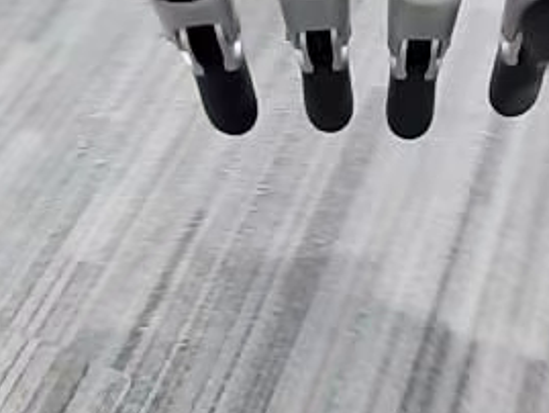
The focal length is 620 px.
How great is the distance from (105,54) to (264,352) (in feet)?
1.151

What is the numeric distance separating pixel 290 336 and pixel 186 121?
0.761 ft

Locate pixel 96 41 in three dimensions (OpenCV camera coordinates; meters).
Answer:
(-0.181, -0.171, 0.661)

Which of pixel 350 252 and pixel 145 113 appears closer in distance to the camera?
pixel 350 252

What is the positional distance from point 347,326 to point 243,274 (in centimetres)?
9.9

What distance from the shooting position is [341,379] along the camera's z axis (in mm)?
485

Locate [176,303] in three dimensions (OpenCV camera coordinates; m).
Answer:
(-0.079, 0.080, 0.532)

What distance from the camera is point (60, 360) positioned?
0.529 m

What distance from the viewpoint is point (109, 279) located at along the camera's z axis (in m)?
0.551

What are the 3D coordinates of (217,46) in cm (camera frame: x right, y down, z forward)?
(-1.2, -3.4, 13.3)

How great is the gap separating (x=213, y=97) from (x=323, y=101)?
0.036 m

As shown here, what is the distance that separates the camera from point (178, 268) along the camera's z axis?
21.45 inches

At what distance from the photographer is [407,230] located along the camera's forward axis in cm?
52.5

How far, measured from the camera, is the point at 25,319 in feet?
1.797

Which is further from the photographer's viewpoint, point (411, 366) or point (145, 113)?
point (145, 113)

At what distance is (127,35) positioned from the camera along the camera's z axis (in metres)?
0.658

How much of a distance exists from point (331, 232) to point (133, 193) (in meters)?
0.185

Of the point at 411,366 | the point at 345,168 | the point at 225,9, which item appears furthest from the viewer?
the point at 345,168

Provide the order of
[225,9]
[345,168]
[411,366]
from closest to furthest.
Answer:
[225,9], [411,366], [345,168]

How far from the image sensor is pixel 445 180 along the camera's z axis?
53.6 centimetres

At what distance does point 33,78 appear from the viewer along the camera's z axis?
651 millimetres

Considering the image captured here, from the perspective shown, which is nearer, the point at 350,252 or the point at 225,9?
the point at 225,9

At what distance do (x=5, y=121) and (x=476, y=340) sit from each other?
0.485m
